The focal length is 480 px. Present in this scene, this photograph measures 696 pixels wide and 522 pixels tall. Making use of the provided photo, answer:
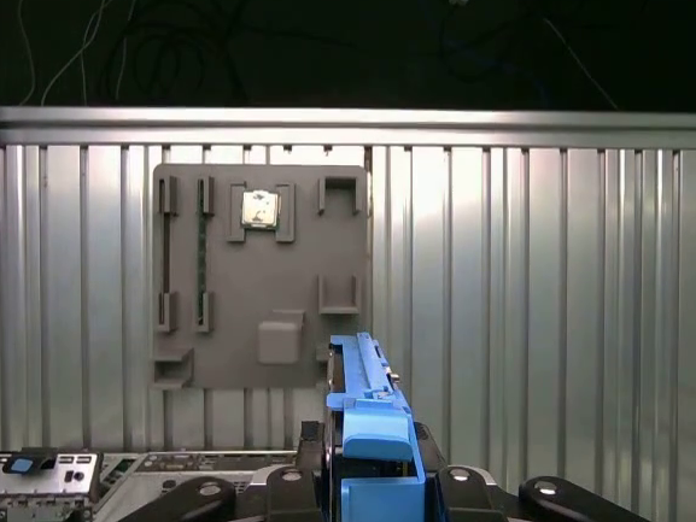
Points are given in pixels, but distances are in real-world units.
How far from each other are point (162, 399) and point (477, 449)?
0.316m

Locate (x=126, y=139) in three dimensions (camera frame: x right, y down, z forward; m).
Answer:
(-0.215, -0.118, 0.454)

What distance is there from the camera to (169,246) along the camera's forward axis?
452 mm

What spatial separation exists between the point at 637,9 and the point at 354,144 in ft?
4.154

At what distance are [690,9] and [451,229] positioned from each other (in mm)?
1337

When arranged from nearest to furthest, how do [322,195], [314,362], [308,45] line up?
[322,195] < [314,362] < [308,45]

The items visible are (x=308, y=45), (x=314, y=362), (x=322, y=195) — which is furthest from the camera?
(x=308, y=45)

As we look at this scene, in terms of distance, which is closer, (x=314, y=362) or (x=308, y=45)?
(x=314, y=362)

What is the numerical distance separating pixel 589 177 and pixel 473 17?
38.64 inches

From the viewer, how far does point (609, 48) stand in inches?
50.78

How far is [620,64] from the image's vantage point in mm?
1293

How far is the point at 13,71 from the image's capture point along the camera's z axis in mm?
1240

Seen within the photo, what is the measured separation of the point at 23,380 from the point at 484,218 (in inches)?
18.85

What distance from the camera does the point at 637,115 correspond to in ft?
1.564

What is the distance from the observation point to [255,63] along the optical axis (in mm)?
1258

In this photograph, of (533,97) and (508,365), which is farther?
(533,97)

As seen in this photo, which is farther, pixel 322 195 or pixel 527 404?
pixel 527 404

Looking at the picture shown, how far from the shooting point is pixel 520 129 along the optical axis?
1.559ft

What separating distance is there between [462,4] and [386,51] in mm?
240

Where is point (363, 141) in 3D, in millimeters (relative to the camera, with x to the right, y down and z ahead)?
(15, -117, 466)

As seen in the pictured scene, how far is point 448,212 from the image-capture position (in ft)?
1.551

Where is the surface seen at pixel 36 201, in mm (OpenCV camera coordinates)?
(-301, -57, 452)

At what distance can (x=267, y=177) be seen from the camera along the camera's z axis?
0.452 meters
